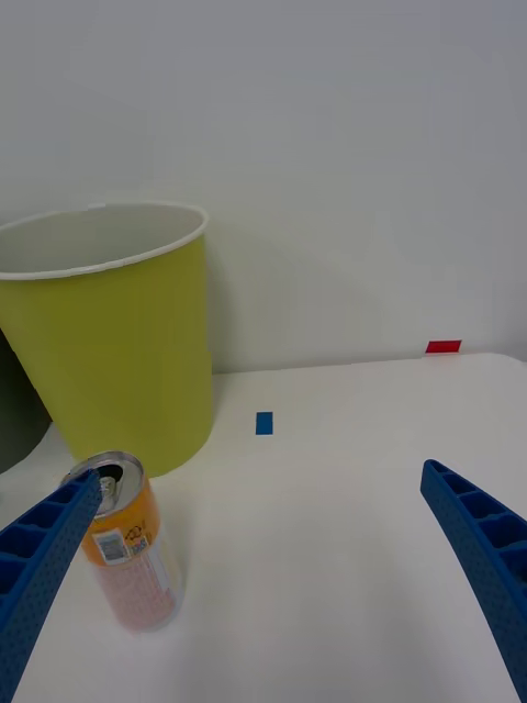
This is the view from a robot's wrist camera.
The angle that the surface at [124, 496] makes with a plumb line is 85 deg.
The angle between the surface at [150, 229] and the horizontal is 82 deg.
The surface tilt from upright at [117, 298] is 13 deg.
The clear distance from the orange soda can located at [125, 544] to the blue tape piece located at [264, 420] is 17.7 cm.
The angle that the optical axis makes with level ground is 32 deg.
